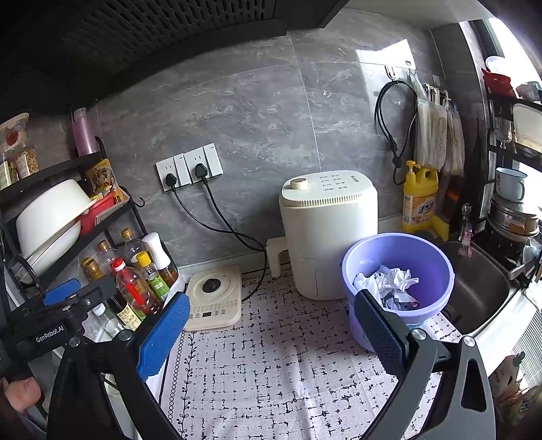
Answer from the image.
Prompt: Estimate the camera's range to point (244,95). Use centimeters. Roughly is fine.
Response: Approximately 44 cm

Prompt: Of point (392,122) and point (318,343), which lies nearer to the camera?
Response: Point (318,343)

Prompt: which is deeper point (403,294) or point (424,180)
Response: Point (424,180)

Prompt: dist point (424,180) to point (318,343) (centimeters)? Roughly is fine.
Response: Approximately 56 cm

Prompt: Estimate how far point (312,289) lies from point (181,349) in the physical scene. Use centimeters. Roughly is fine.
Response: Approximately 35 cm

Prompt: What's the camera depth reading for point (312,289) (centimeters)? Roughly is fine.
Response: Approximately 45 cm

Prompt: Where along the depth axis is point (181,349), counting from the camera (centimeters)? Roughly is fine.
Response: Approximately 41 cm

